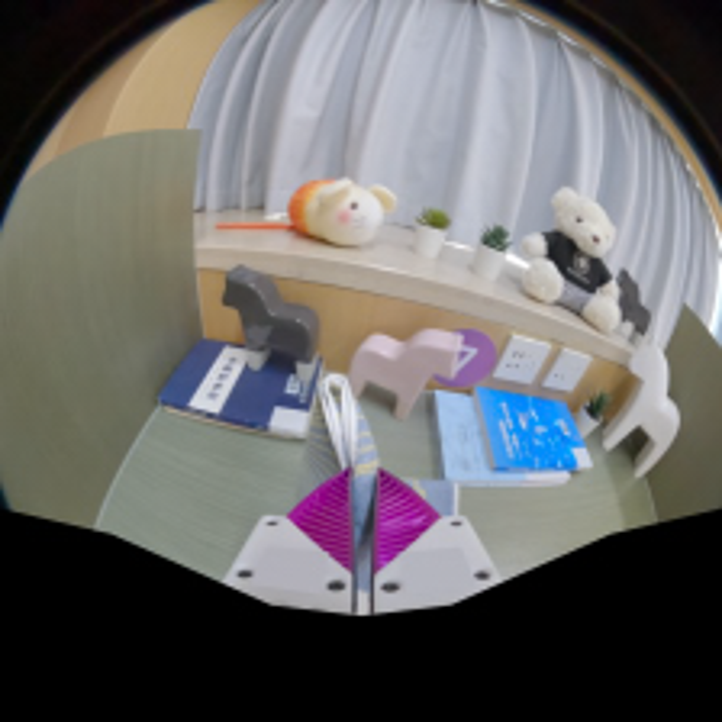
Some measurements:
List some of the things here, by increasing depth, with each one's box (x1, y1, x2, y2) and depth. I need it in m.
- dark gray horse figurine: [222, 264, 319, 364]; 0.356 m
- light blue book: [435, 390, 571, 487]; 0.361 m
- orange and white plush toy: [219, 177, 396, 245]; 0.373 m
- bright blue book: [158, 338, 322, 438]; 0.376 m
- pink horse figurine: [348, 329, 461, 419]; 0.379 m
- white teddy bear: [522, 187, 622, 332]; 0.396 m
- bright blue book: [474, 387, 590, 471]; 0.401 m
- small potted plant: [574, 390, 612, 438]; 0.411 m
- white electrical socket: [542, 348, 590, 390]; 0.421 m
- white electrical socket: [493, 335, 551, 384]; 0.428 m
- small potted plant: [471, 226, 509, 280]; 0.432 m
- purple round sign: [435, 329, 496, 387]; 0.441 m
- small potted plant: [413, 206, 451, 258]; 0.456 m

